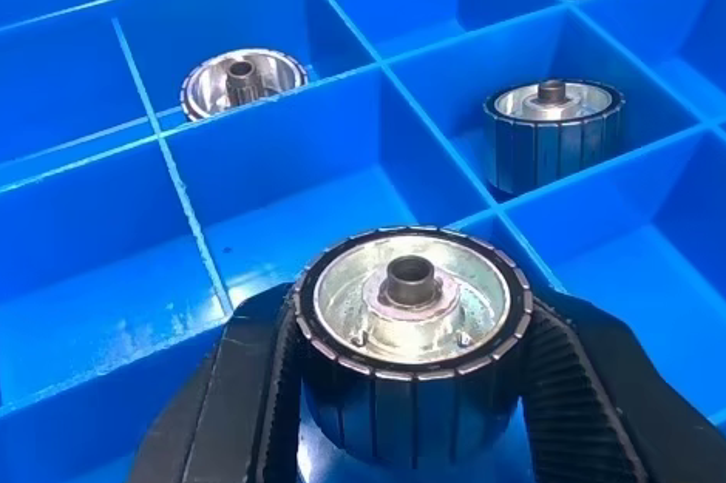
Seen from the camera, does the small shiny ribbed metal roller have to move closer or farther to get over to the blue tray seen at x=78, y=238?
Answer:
farther
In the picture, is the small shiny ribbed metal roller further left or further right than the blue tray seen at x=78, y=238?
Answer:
right
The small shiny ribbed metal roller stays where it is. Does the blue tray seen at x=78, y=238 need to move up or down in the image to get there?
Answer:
down
